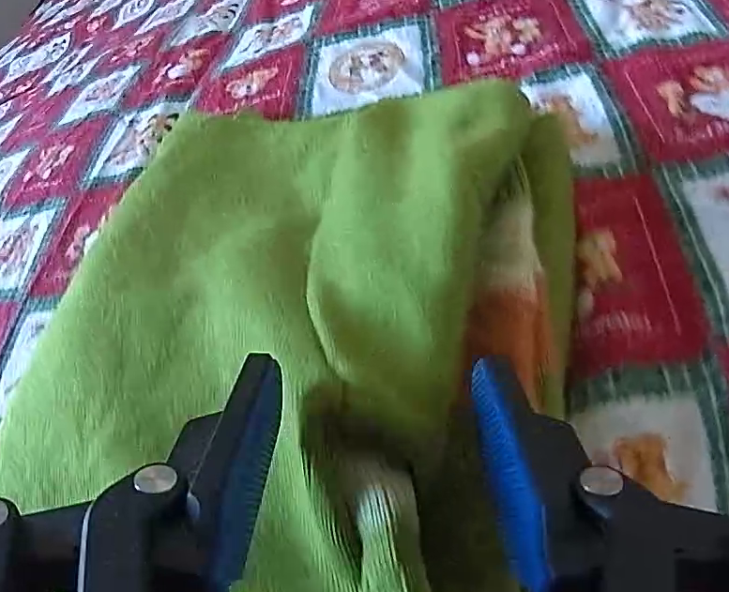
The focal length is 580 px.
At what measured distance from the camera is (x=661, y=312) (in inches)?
7.03

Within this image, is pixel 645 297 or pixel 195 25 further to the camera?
pixel 195 25

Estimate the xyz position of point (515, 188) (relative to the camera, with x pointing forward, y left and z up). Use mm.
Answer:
(191, -52, 36)

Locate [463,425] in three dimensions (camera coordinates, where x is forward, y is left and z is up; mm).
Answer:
(142, -25, -33)

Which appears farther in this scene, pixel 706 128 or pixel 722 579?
pixel 706 128

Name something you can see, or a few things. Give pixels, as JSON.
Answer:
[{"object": "garment", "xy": [274, 287]}]

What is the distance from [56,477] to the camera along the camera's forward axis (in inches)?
6.86

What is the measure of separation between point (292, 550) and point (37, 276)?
0.974 ft

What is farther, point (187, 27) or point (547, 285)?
point (187, 27)

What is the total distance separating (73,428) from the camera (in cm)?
18.3

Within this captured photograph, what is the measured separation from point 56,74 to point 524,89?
0.598 meters

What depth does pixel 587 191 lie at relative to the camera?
227mm

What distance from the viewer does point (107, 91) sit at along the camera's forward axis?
18.66 inches

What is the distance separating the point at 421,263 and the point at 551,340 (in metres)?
0.044

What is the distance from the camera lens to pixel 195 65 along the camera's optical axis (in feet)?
1.477

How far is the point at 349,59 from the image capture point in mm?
359

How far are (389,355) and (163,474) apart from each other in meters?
0.079

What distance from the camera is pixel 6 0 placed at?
5.531 feet
